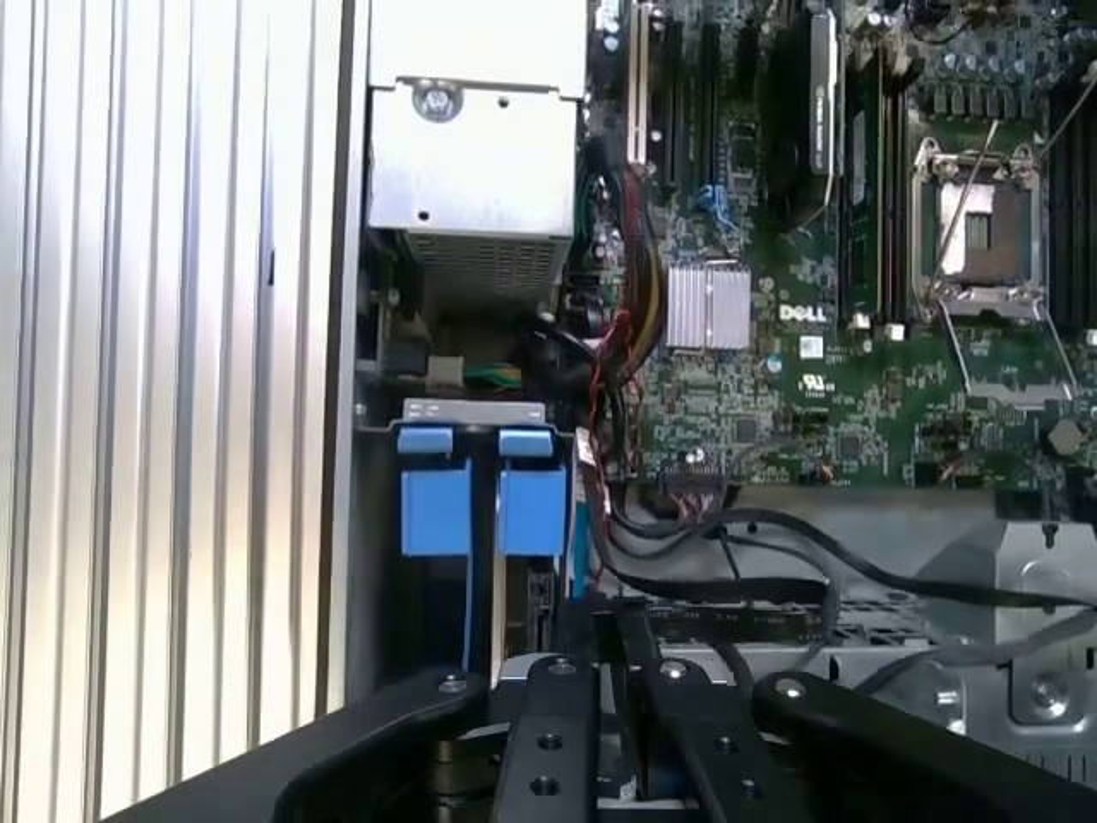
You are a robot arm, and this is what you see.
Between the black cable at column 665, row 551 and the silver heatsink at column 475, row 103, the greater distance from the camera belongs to the black cable.
